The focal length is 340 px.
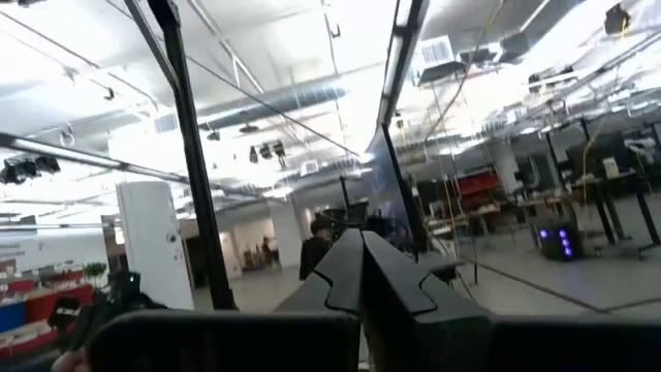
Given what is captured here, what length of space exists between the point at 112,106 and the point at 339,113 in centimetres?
289.6

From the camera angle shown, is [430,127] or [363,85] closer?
[363,85]

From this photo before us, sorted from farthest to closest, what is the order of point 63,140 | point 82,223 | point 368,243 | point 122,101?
point 82,223
point 63,140
point 122,101
point 368,243

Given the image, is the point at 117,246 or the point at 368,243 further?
the point at 117,246

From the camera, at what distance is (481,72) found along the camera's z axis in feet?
15.173

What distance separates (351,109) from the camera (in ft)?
15.605

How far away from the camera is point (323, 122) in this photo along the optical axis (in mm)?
5344

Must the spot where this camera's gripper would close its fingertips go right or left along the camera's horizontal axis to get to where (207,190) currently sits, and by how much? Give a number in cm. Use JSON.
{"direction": "left", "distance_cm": 31.1}

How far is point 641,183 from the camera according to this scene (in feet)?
15.198

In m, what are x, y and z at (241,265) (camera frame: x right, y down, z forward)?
(-1.434, 1.222, 5.332)

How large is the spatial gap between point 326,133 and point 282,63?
6.125 ft

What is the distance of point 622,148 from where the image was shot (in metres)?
4.690

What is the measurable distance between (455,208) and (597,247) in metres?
1.978

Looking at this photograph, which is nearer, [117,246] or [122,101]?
[122,101]

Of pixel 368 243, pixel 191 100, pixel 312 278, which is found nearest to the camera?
pixel 312 278

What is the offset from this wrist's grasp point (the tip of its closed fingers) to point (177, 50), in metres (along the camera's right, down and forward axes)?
(-0.402, -0.368, 0.736)

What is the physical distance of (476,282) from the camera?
15.182 ft

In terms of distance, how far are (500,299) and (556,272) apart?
3.447ft

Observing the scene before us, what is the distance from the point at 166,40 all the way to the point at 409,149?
5.217m

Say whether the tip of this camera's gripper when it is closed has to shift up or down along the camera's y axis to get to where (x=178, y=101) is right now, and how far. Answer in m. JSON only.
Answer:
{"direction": "up", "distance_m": 0.232}

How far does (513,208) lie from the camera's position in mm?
5581

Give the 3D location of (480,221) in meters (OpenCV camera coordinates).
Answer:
(2.513, 0.564, 5.631)

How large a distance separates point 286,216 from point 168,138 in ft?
6.822

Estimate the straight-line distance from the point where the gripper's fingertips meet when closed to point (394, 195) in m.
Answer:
1.250

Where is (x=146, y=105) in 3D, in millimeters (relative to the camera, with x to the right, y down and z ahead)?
(-2119, -940, 3814)

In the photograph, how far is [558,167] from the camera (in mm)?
5299

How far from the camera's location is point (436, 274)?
1.267 meters
